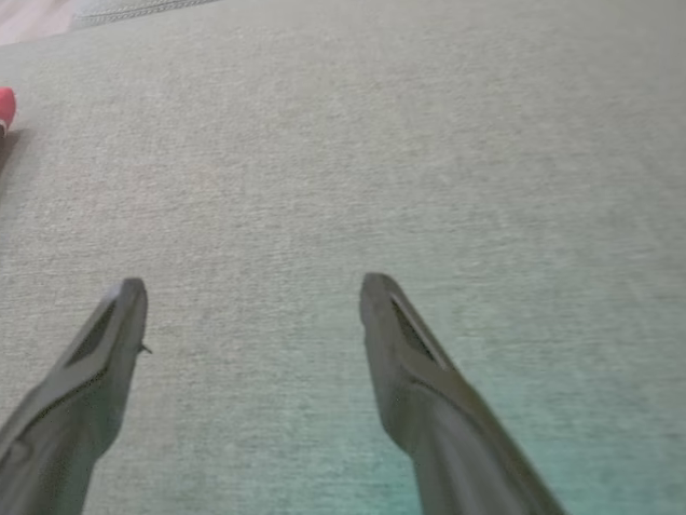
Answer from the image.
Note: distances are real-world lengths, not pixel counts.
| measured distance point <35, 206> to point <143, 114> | 7 cm. |
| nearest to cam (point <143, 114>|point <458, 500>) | Point <458, 500>. |
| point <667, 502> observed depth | 12 cm. |
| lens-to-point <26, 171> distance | 21 cm. |
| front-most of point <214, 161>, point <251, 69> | Point <214, 161>. |
